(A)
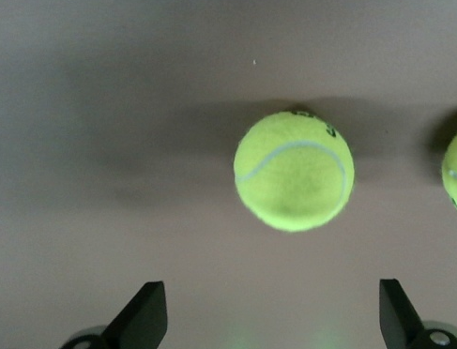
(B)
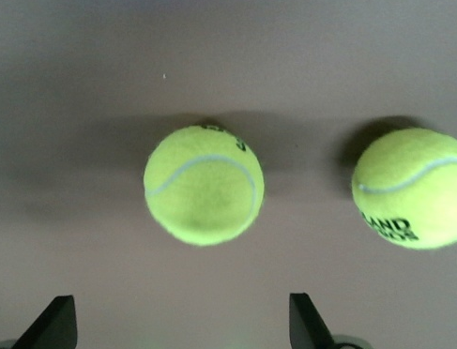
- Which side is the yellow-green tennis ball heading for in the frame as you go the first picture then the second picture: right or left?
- Left.
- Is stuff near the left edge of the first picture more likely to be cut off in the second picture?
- Yes.
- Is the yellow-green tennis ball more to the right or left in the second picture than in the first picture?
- Left.
